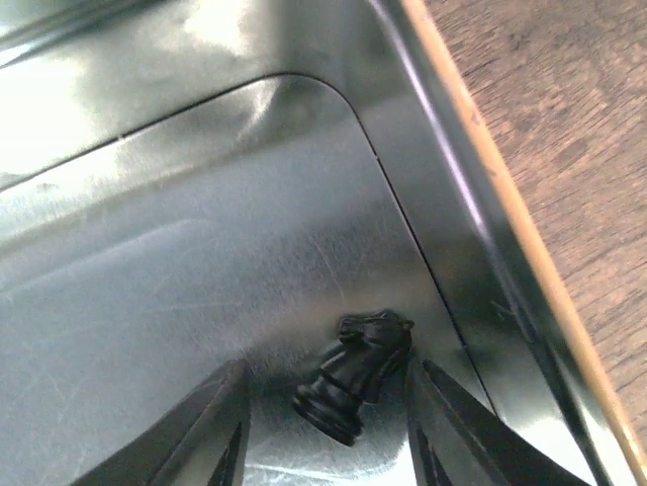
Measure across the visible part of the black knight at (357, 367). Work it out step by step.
True size ≈ 3.5 cm
Edges: (318, 428), (393, 312)
Size in the image = √((393 − 318)² + (428 − 312)²) = 138 px
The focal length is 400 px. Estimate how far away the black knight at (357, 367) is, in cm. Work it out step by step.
Depth = focal length × true size / size in the image = 400 × 3.5 / 138 = 10.1 cm
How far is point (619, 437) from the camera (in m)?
0.053
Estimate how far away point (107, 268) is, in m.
0.100
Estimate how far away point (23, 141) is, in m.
0.082
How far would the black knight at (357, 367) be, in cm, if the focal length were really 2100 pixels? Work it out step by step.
Depth = focal length × true size / size in the image = 2100 × 3.5 / 138 = 53.3 cm
